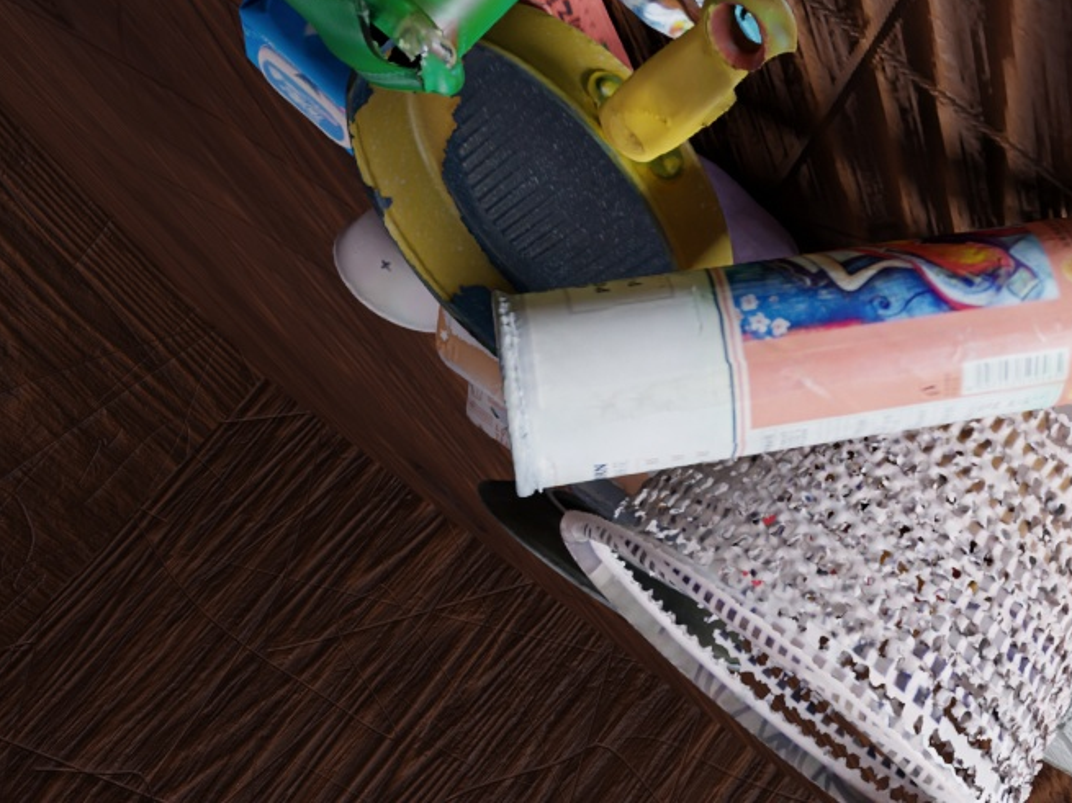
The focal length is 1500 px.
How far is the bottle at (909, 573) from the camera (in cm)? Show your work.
Endpoints: (821, 570), (982, 569)
Actual span ≈ 10.4 cm
Span in pixels = √((982 - 821)² + (570 - 569)²) = 161 px
Distance = focal length × actual span / span in pixels = 1500 × 10.4 / 161 = 96.9 cm
